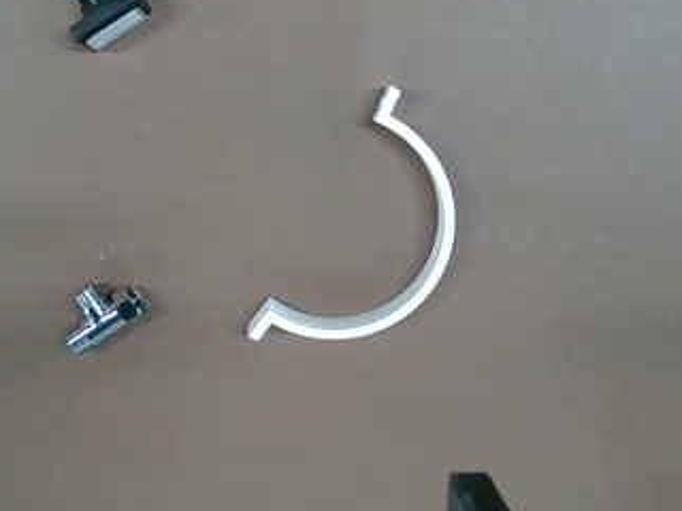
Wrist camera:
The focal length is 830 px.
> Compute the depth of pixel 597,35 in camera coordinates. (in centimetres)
55.7 cm
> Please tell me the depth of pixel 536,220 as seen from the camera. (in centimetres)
58.0 cm
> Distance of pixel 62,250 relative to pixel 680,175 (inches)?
16.8 in
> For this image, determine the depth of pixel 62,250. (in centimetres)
56.1 cm
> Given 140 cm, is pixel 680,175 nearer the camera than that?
yes
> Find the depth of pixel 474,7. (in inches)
21.6 in
